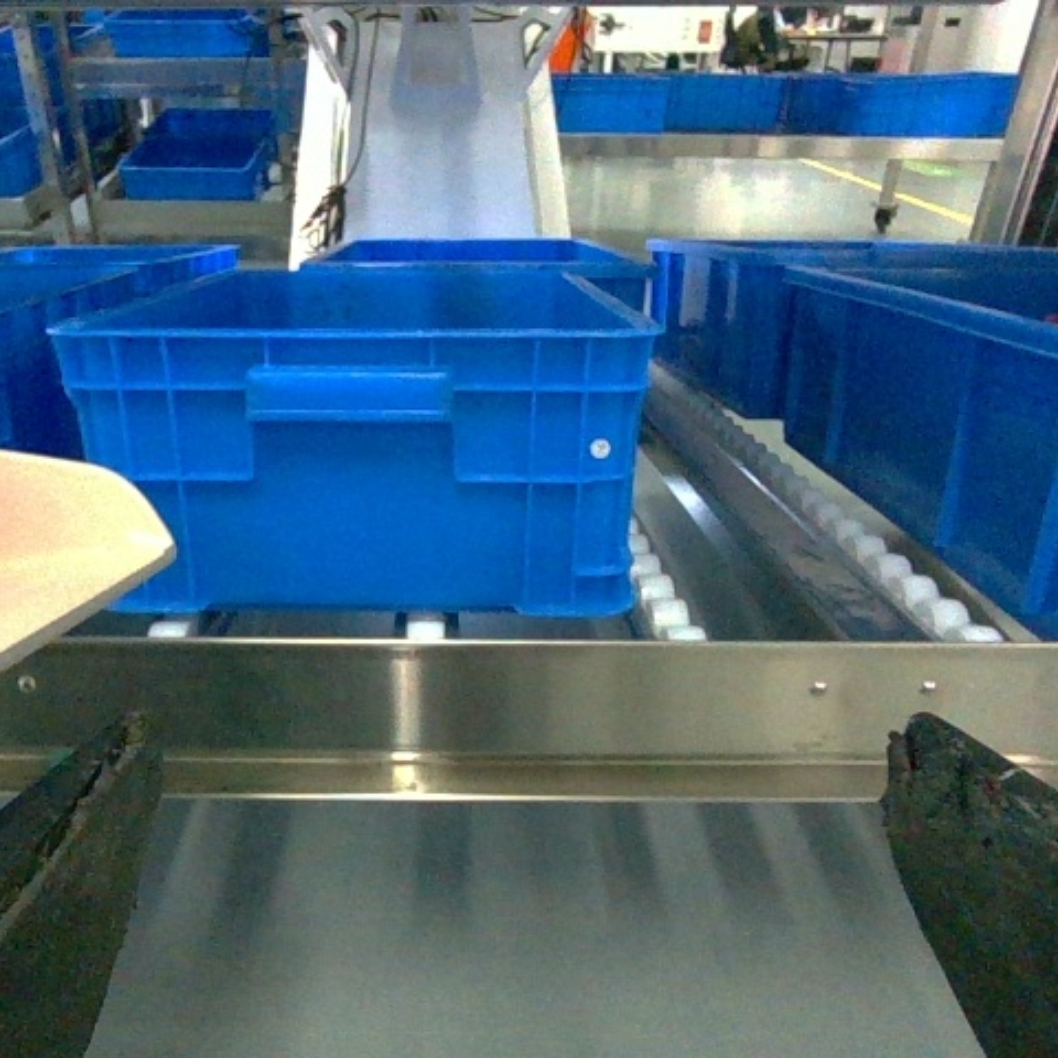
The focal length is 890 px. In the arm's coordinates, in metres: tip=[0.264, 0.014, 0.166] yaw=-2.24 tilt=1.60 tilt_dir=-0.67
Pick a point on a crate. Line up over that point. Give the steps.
Crate: pixel (349, 439)
Where the gripper would land: (493, 1050)
Error right in the image ≈ -0.057 m
Error up in the image ≈ 0.358 m
Image right, in the arm's axes = (cos(yaw), sin(yaw)) = (cos(-2.24), sin(-2.24)) = (-0.620, -0.784)
Image up, in the arm's axes = (-sin(yaw), cos(yaw)) = (0.784, -0.620)
Move = error right * image right + error up * image up = -0.057 * (-0.620, -0.784) + 0.358 * (0.784, -0.620) = (0.316, -0.177) m
Target = tip + move = (0.264, 0.014) + (0.316, -0.177) = (0.580, -0.163) m
Distance to move = sqrt(0.316^2 + (-0.177)^2) = 0.362 m
Already lined up (within 0.02 m)? 0.362 >= 0.02, so no
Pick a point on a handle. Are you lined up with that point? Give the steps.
Handle: pixel (281, 395)
Where the gripper would land: (493, 1050)
Error right in the image ≈ -0.090 m
Error up in the image ≈ 0.347 m
Image right, in the arm's axes = (cos(yaw), sin(yaw)) = (cos(-2.24), sin(-2.24)) = (-0.620, -0.784)
Image up, in the arm's axes = (-sin(yaw), cos(yaw)) = (0.784, -0.620)
Move = error right * image right + error up * image up = -0.090 * (-0.620, -0.784) + 0.347 * (0.784, -0.620) = (0.328, -0.145) m
Target = tip + move = (0.264, 0.014) + (0.328, -0.145) = (0.592, -0.131) m
Distance to move = sqrt(0.328^2 + (-0.145)^2) = 0.359 m
Lined up (within 0.02 m)? 0.359 >= 0.02, so no
